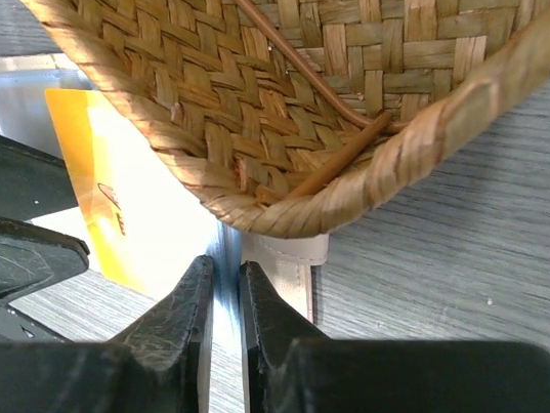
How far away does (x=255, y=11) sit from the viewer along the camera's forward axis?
0.375ft

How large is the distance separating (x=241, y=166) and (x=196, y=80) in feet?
0.087

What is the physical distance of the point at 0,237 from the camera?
0.132 m

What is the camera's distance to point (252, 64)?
0.353 ft

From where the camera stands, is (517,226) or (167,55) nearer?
(167,55)

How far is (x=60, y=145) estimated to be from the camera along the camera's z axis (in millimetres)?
167

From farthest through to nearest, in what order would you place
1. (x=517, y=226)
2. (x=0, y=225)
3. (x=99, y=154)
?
1. (x=99, y=154)
2. (x=0, y=225)
3. (x=517, y=226)

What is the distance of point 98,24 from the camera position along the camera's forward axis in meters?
0.078

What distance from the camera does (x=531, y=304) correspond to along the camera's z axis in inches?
4.74

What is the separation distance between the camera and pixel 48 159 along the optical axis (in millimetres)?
171

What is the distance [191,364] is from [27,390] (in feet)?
0.156

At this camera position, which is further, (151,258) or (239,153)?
(151,258)

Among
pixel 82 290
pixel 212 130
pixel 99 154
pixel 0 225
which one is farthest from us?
pixel 82 290

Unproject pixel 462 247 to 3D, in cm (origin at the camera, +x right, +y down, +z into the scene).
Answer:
(5.0, 1.1, 12.2)

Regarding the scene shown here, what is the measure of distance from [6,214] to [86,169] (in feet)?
0.151

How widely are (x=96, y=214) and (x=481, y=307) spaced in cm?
14.1

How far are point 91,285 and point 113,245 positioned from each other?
6.9 centimetres

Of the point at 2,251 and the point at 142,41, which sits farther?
the point at 2,251

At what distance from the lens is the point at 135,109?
0.230 ft

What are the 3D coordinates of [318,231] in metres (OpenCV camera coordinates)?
(0.006, 0.003, 0.062)

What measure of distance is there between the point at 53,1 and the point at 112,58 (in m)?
0.014

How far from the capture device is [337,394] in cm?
3.3

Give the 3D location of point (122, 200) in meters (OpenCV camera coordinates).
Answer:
(-0.058, -0.002, 0.164)
